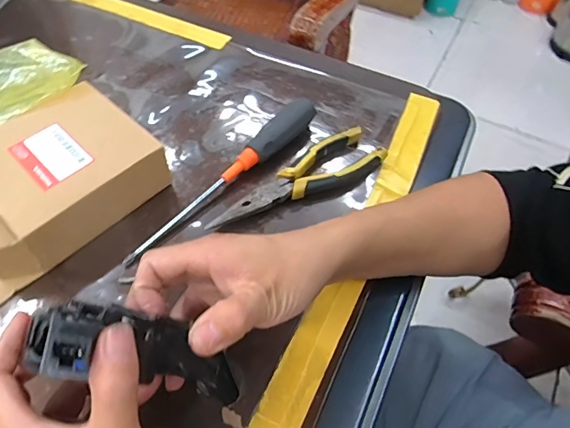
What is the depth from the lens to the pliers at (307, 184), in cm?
43.1
